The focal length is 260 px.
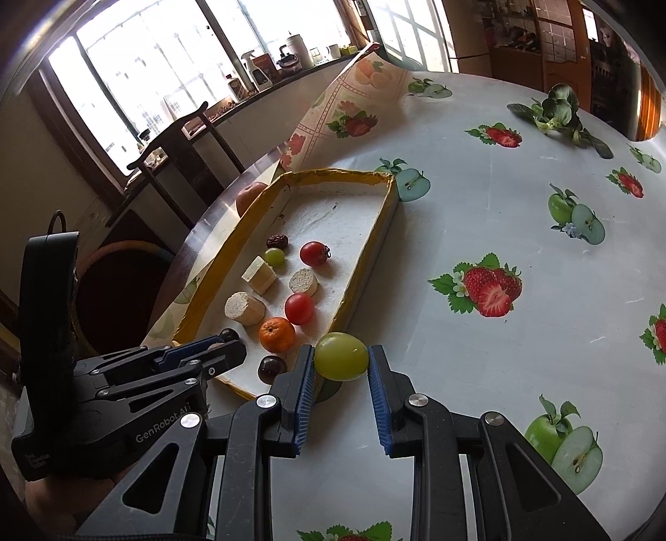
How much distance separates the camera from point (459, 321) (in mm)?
209

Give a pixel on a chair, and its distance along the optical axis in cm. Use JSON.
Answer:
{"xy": [179, 137], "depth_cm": 81.8}

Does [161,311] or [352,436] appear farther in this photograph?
[161,311]

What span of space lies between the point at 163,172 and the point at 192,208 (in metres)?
0.237

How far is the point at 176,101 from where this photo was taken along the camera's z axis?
2.767 feet

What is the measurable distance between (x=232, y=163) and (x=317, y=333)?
116.1 centimetres

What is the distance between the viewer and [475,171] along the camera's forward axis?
0.282m

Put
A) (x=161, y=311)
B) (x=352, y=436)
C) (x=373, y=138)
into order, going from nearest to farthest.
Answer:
1. (x=352, y=436)
2. (x=373, y=138)
3. (x=161, y=311)

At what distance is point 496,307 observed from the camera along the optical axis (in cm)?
20.2

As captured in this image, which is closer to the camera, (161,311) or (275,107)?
(161,311)

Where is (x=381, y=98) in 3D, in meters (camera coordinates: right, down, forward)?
(0.082, -0.365, 0.396)

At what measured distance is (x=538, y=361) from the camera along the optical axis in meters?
0.160

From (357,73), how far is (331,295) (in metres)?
0.444

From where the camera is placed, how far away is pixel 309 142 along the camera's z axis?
16.02 inches

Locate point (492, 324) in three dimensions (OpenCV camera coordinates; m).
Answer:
(0.135, 0.034, 0.196)

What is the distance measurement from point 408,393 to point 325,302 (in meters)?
0.186

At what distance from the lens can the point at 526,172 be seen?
0.823 ft

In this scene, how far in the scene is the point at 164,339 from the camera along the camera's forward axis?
0.888 feet

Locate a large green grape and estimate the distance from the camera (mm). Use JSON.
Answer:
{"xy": [341, 356], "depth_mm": 111}
